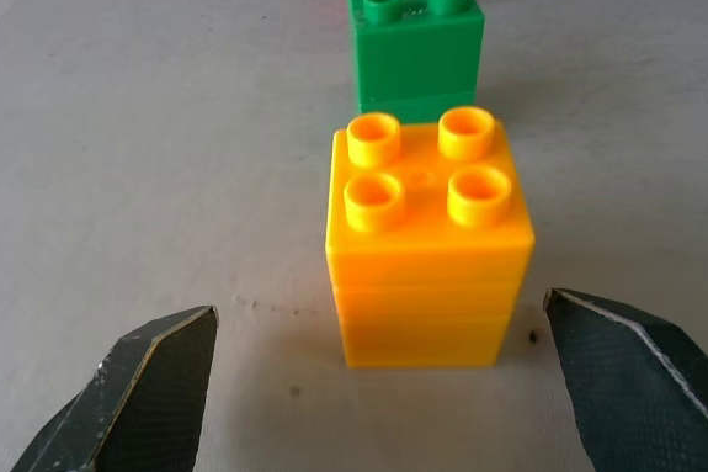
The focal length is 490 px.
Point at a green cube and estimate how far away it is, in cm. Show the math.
Pixel: (416, 41)
Opposite edges: (356, 58), (479, 58)
Apparent size = 479 - 356 = 123 px
Physical size ≈ 3.2 cm
Distance = focal length * physical size / apparent size = 490 * 3.2 / 123 = 12.7 cm
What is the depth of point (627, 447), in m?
0.072
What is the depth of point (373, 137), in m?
0.087
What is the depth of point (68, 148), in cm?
15.7
